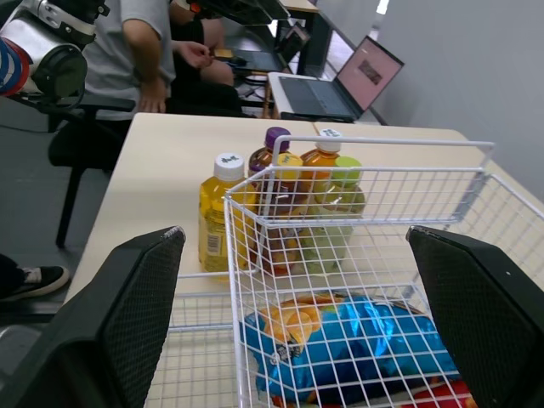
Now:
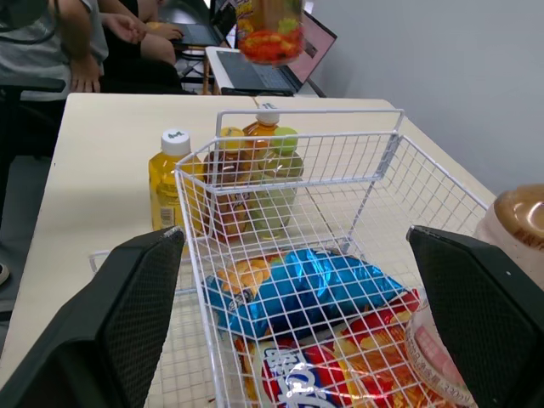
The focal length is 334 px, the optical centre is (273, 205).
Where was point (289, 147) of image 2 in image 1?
[353, 180]
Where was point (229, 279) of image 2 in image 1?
[271, 320]
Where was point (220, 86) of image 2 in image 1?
[280, 110]
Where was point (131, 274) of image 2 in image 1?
on the gripper
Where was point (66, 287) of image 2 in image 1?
hidden
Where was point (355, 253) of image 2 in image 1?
[421, 304]
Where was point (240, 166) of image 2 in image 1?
[297, 198]
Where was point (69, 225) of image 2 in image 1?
[118, 243]
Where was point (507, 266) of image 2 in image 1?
on the gripper
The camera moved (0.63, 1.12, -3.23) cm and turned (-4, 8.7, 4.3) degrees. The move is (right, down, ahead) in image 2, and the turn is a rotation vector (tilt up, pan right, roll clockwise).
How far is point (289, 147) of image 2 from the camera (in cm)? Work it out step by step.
In image 1: (353, 180)
Lens distortion: small
Corrected for the turn = (353, 180) rotated by (4, -8.7, -4.3) degrees = (298, 153)
Parallax in x = 298 − 289 = 9 px, too small to triangulate
Depth ≈ 38.8 cm
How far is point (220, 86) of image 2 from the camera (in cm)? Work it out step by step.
In image 1: (280, 110)
Lens distortion: small
Corrected for the turn = (280, 110) rotated by (4, -8.7, -4.3) degrees = (220, 85)
Parallax in y = 85 − 86 = -1 px, too small to triangulate
Depth ≈ 100.2 cm
